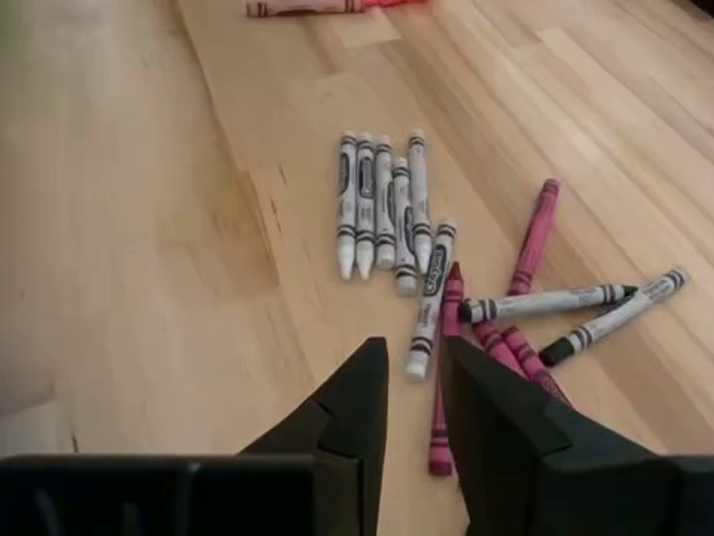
viewer distance to pixel (525, 139): 276 mm
pixel (482, 279) distance from lens: 219 mm
pixel (394, 322) compared to pixel (479, 158), nearer: Pixel (394, 322)
range to pixel (713, 411): 186 mm
measured depth of pixel (296, 166): 254 mm
